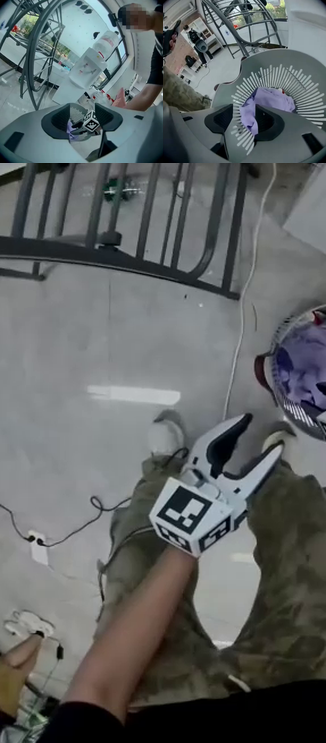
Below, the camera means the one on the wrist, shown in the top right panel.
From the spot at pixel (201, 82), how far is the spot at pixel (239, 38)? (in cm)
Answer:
Approximately 126.5 centimeters.
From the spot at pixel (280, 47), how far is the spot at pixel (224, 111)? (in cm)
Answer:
Approximately 70.6 centimeters.
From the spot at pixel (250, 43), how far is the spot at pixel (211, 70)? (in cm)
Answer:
Approximately 111.5 centimeters.
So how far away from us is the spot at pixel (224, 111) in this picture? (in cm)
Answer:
Approximately 6.6 centimeters.
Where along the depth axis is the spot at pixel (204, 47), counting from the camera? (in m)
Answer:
Approximately 1.016 meters.
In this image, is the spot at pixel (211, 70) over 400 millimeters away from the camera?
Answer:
Yep.
